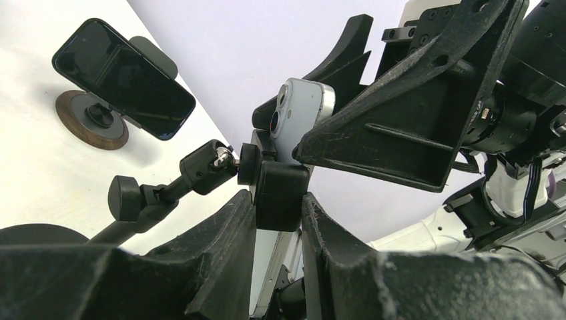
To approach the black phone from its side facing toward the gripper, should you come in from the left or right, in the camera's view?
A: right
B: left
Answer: A: right
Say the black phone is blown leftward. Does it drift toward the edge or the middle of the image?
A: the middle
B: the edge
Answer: B: the edge
